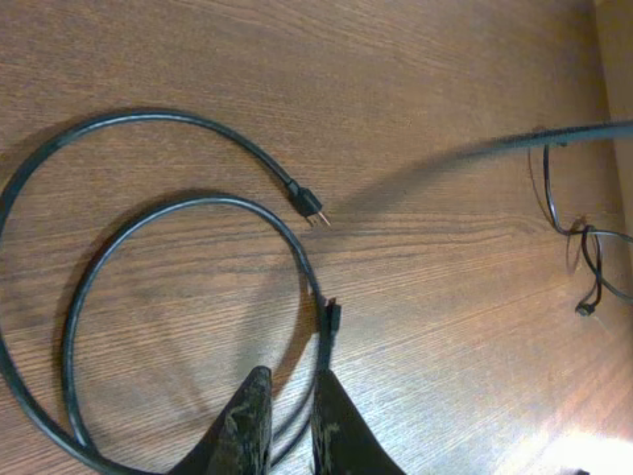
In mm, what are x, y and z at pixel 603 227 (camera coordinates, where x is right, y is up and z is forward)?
(475, 16, 720)

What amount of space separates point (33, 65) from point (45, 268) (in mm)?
96

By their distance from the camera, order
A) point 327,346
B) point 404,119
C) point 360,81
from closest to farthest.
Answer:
point 327,346 → point 360,81 → point 404,119

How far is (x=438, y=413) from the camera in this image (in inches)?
14.70

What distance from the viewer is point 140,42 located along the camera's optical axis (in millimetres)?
231

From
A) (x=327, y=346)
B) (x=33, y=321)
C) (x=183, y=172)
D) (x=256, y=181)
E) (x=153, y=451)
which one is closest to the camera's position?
(x=33, y=321)

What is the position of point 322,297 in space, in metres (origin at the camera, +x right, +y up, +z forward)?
(0.004, -0.042, 0.299)

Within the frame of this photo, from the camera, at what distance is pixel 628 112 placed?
788 millimetres

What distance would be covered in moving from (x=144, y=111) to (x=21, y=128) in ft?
0.19

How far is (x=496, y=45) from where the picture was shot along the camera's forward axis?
0.52 m

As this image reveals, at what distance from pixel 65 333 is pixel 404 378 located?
0.831 feet

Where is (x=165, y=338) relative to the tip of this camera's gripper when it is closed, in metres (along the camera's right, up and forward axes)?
(-0.076, -0.019, 0.128)

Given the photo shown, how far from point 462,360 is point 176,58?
34.9cm

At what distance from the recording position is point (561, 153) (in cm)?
62.8

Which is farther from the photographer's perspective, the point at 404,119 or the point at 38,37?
the point at 404,119

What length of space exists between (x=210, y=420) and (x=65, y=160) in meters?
0.16

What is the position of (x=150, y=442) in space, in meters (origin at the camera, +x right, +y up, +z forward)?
(-0.084, -0.104, 0.213)

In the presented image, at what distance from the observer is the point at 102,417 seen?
19.9cm

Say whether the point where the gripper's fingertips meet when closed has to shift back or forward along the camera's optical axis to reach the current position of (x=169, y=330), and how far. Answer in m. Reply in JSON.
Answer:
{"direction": "forward", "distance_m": 0.130}

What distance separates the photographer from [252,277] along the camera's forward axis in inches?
10.34

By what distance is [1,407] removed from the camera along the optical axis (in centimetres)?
17.4

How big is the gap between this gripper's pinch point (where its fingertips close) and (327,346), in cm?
20.5

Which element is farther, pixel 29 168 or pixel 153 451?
pixel 153 451

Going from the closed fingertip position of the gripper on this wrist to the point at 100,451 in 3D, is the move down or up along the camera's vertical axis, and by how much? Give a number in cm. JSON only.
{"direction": "down", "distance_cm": 6.8}

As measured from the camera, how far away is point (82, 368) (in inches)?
7.72

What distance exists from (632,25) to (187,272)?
3.026ft

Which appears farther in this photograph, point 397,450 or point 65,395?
point 397,450
